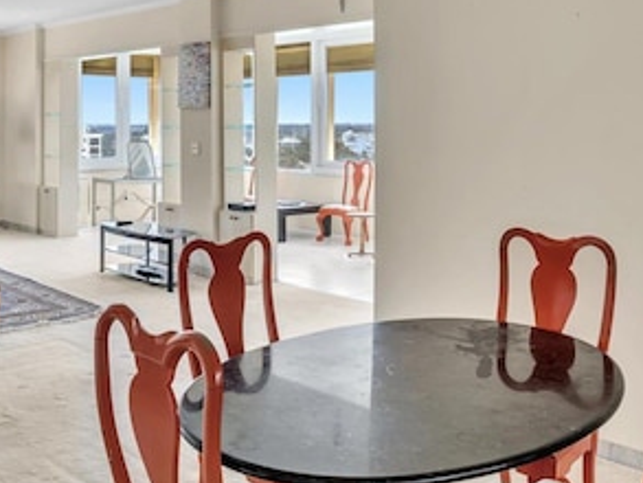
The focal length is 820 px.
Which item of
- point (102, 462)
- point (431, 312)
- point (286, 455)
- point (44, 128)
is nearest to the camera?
point (286, 455)

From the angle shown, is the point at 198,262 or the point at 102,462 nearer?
the point at 102,462

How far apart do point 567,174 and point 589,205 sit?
0.47 feet

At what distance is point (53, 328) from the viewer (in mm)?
4935

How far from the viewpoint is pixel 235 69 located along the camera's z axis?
6477 mm

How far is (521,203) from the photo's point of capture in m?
3.46

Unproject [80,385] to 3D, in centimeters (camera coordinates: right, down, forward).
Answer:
(-117, 69, 395)

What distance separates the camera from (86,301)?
561 cm

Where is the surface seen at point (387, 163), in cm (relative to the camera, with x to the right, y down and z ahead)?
(30, -37, 387)

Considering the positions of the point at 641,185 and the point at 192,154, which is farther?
the point at 192,154

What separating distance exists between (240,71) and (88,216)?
3.67m

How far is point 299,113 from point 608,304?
7267mm

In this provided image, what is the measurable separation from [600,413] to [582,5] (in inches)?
72.9

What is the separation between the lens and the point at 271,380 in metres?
2.00

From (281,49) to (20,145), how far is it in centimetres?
323

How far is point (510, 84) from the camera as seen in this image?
11.2 ft

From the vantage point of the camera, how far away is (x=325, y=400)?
6.16 feet

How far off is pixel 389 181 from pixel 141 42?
4.09 metres

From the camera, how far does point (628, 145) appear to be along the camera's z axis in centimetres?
315

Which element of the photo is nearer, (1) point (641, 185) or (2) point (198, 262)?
(1) point (641, 185)

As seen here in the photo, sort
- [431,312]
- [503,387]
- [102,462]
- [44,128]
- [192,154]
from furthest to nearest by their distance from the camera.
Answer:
[44,128] > [192,154] > [431,312] > [102,462] > [503,387]

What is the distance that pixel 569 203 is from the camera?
3329 mm

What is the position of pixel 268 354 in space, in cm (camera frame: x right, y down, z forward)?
(-15, 29, 222)
